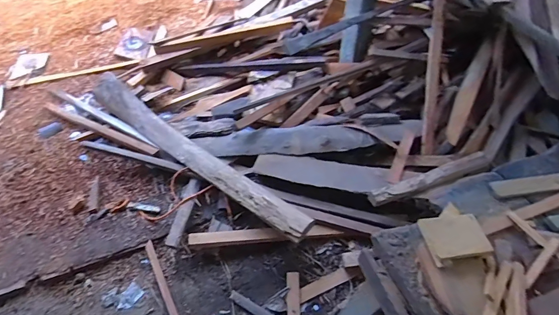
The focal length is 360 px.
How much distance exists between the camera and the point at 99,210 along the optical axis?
1568 mm

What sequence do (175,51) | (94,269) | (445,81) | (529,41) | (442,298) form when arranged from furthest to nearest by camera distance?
(175,51)
(445,81)
(529,41)
(94,269)
(442,298)

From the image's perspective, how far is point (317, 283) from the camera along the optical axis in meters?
1.45

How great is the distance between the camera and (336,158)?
1686 mm

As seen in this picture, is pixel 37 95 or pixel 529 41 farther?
pixel 37 95

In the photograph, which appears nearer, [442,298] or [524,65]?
[442,298]

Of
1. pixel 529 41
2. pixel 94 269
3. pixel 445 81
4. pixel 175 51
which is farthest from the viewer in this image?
pixel 175 51

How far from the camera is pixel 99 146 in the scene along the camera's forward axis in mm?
1782

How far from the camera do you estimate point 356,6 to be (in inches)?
71.88

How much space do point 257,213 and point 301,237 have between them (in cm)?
20.2

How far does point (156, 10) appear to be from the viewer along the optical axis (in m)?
2.34

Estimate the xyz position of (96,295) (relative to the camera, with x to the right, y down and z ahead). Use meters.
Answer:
(-0.717, 0.542, 1.379)

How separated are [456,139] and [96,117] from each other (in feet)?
5.78

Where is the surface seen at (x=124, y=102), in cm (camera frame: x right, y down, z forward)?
(-79.4, -28.2, 179.6)

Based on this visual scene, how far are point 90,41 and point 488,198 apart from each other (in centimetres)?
228.9

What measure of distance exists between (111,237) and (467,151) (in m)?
1.59

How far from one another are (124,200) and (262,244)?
66.6cm

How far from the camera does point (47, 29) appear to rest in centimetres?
225.6

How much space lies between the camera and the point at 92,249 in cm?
147.1

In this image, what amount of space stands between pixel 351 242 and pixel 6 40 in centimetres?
245.4

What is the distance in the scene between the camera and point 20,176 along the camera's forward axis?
65.87 inches

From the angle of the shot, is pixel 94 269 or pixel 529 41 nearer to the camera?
pixel 94 269

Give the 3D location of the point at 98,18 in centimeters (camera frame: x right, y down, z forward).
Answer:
(-119.9, -91.9, 230.9)
